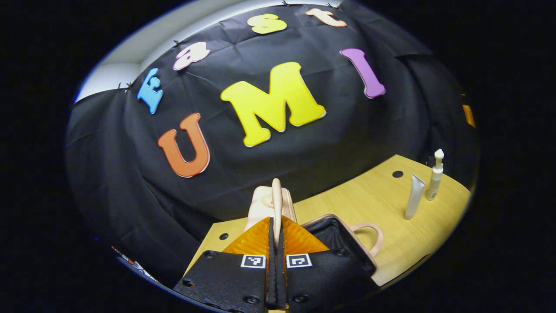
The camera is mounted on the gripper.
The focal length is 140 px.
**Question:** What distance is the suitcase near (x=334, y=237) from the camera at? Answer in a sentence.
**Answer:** The estimated depth of the suitcase near (x=334, y=237) from the camera is 32.3 cm.

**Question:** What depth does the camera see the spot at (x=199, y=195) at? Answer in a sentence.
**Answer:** The camera is separated from the spot at (x=199, y=195) by 57.2 cm.

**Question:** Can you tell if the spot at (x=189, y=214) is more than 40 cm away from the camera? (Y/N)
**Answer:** Y

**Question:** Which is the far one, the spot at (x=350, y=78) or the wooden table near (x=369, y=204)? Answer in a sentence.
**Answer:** In this photo, of the spot at (x=350, y=78) and the wooden table near (x=369, y=204), the more distant one is the spot at (x=350, y=78).

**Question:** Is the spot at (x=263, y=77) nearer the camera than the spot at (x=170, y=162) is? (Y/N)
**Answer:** Y

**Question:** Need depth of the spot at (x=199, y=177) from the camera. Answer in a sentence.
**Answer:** In camera coordinates, the spot at (x=199, y=177) has a depth of 54.4 cm.

